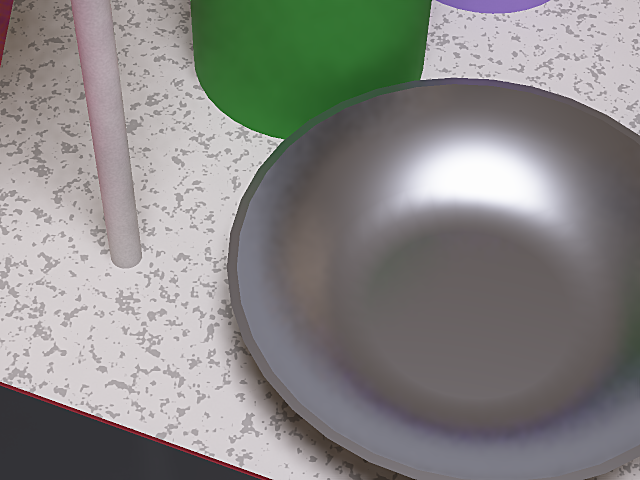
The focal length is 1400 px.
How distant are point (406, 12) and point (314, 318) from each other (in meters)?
0.106

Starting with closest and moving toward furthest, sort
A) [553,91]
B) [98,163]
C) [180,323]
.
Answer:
[98,163]
[180,323]
[553,91]

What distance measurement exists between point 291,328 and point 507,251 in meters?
0.081

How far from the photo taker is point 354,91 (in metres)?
0.474

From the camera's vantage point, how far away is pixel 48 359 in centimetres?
43.4

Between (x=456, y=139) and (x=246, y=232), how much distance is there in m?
0.086

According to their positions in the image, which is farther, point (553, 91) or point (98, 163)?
point (553, 91)

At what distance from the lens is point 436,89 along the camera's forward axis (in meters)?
0.467

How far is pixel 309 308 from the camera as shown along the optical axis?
17.26 inches

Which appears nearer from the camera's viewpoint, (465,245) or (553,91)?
(465,245)

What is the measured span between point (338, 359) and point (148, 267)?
0.239 feet

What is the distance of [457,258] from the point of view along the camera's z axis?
45.7 centimetres

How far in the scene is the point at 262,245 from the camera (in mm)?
436

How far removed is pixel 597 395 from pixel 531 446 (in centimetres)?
3.0

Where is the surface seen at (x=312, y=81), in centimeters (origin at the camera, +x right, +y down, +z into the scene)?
(-0.2, -5.3, 46.6)

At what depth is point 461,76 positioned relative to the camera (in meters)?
0.512

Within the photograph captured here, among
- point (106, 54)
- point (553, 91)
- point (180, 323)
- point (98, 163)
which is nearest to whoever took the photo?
point (106, 54)

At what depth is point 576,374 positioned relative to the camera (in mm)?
432

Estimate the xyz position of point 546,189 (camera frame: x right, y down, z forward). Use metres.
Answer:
(0.076, -0.017, 0.468)

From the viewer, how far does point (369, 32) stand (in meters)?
0.454

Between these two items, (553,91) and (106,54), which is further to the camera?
(553,91)

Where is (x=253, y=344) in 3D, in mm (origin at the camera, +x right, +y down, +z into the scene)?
(-19, 30, 403)
